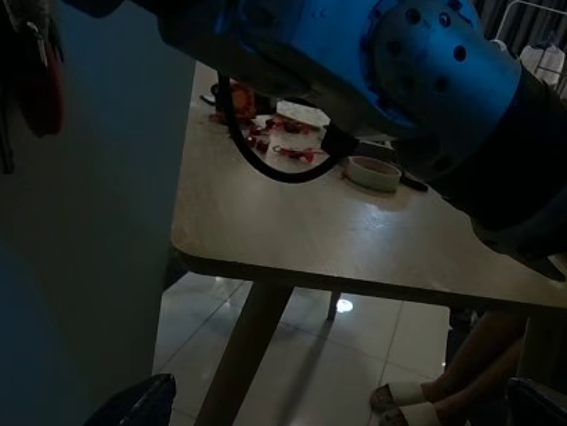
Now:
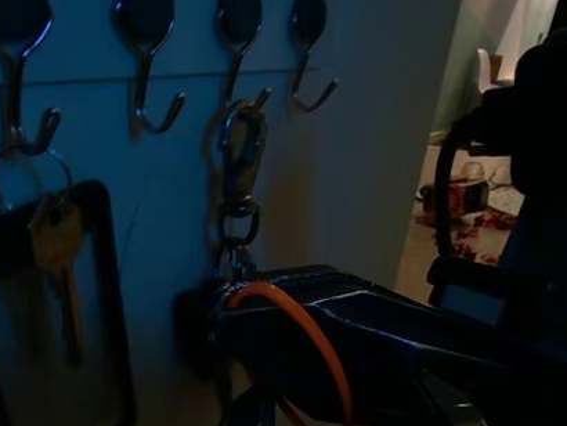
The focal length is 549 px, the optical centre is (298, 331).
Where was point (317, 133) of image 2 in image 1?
out of view
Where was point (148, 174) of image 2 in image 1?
out of view
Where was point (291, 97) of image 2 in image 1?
out of view
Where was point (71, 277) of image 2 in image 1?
out of view
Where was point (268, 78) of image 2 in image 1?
out of view
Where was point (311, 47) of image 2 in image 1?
out of view
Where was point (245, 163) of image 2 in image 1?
out of view
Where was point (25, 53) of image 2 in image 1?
out of view
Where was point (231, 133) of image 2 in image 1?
out of view
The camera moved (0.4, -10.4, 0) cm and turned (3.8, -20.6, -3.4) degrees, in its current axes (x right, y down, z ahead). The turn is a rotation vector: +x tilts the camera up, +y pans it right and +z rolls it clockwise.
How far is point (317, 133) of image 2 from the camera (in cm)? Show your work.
In image 1: out of view, so can't triangulate
Estimated depth ≈ 26.5 cm
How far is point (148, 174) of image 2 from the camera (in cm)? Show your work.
In image 1: out of view, so can't triangulate
Estimated depth ≈ 19.1 cm
